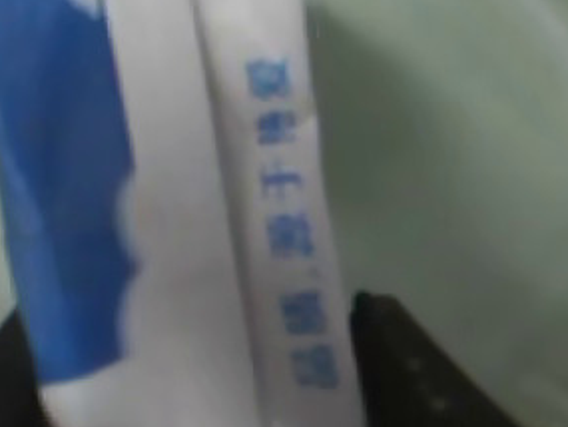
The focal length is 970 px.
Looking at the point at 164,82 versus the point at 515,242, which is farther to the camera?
the point at 515,242

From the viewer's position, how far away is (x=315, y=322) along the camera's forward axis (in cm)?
9.8

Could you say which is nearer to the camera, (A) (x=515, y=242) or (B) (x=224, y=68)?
(B) (x=224, y=68)

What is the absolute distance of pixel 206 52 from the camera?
0.305 feet

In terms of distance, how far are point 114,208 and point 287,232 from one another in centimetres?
1.7

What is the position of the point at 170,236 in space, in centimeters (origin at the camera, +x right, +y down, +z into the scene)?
(-1.1, 0.2, 9.5)

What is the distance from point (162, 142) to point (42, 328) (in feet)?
0.07

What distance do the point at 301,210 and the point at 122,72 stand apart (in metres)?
0.02

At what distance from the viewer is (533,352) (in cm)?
23.5

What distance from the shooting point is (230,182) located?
0.10 m

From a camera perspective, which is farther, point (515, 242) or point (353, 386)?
point (515, 242)

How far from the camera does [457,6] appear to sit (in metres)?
0.24

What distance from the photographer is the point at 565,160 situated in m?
0.24

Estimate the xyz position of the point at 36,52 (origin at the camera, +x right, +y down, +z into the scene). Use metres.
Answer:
(-0.023, -0.015, 0.089)

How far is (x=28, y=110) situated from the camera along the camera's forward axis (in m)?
0.09

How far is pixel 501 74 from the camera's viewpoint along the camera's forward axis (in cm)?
24.0

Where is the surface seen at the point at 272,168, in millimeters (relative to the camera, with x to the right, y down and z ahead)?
(-1, -4, 95)

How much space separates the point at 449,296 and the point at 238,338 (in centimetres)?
14.4

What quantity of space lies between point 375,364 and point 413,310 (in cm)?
13.2

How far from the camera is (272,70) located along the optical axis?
0.09 meters
